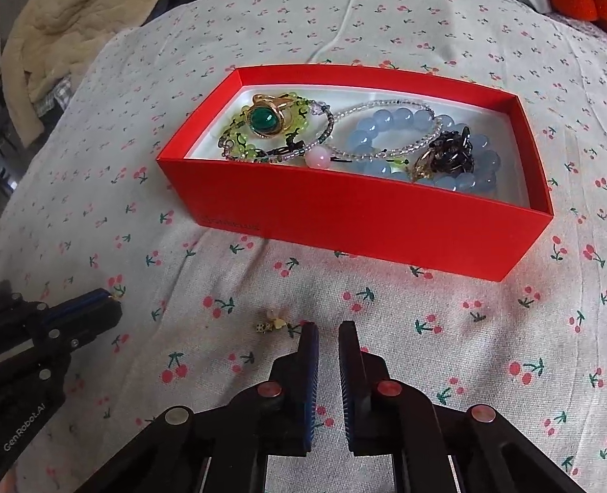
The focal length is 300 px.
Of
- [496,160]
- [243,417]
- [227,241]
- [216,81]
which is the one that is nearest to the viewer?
[243,417]

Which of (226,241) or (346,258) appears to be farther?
(226,241)

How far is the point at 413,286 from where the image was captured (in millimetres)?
133

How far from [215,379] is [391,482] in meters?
0.091

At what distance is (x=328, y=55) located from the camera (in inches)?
9.67

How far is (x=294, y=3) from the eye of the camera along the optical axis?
0.312 metres

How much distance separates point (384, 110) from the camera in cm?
14.3

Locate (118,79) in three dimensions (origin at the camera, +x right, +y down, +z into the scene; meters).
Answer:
(-0.338, -0.299, 0.407)

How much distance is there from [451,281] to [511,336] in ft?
0.135

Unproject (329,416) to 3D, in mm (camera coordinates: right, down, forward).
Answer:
(10, 72, 114)

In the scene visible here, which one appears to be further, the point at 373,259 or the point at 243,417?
the point at 373,259

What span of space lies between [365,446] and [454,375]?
2.79 inches

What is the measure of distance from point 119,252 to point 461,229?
7.83 inches

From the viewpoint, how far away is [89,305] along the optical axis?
0.134m

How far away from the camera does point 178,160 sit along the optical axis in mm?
129

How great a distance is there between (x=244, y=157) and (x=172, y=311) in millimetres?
90

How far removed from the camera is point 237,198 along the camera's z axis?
140 mm

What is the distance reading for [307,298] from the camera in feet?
0.468

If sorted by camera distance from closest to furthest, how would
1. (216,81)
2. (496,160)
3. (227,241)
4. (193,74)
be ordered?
1. (496,160)
2. (227,241)
3. (216,81)
4. (193,74)

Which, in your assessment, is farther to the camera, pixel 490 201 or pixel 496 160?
pixel 496 160

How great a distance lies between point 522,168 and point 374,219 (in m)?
0.080

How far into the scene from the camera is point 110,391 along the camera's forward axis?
129 millimetres

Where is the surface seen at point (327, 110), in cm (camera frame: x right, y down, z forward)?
(1.2, -7.3, 15.1)
